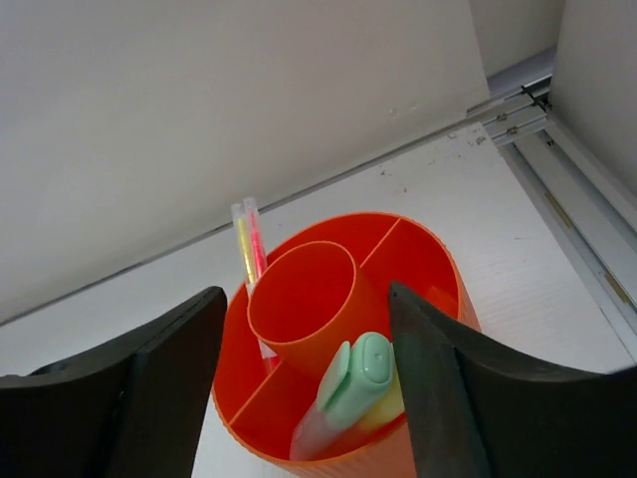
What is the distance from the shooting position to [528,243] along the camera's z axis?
0.952 feet

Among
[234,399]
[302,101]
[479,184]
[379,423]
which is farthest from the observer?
[302,101]

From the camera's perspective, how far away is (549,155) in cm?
36.0

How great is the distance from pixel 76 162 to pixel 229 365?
378 mm

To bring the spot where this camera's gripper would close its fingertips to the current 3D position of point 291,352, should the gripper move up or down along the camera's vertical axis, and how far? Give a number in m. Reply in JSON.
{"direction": "down", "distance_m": 0.033}

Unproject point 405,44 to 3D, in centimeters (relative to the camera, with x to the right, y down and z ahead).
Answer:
(8.4, -19.6, 38.7)

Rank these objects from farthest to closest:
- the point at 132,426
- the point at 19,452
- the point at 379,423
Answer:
the point at 379,423 > the point at 132,426 > the point at 19,452

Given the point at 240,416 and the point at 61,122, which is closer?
the point at 240,416

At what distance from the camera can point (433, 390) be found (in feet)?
0.30

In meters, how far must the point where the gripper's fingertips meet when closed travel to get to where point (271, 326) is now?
0.07

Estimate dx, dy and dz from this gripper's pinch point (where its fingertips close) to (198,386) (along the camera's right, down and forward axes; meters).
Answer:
(-0.031, 0.023, -0.034)

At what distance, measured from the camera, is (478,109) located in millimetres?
435

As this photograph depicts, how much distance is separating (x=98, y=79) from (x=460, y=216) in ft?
1.26

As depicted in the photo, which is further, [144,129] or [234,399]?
[144,129]

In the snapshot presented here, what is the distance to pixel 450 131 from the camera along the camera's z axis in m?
0.44

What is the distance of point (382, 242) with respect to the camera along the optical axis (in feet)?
0.73

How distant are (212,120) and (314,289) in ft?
0.94

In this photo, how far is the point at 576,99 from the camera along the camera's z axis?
0.37 m

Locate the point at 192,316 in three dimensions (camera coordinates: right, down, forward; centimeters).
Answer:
(-3.6, 2.1, 11.1)

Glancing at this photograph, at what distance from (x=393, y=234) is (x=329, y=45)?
0.25m

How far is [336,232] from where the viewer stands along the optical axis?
0.27 meters

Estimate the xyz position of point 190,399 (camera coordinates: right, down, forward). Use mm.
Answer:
(-36, 44, 108)

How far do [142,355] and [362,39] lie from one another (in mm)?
381

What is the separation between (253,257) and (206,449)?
0.551 feet

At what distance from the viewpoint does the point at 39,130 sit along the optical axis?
440 mm

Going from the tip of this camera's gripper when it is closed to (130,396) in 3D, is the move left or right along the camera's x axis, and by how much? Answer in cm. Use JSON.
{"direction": "left", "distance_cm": 3.1}

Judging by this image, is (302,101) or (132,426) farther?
(302,101)
